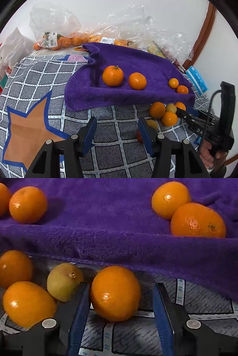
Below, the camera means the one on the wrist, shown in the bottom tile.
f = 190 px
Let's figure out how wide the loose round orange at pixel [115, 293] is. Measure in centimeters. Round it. About 3 cm.
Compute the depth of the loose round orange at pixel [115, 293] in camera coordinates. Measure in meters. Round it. About 0.10 m.
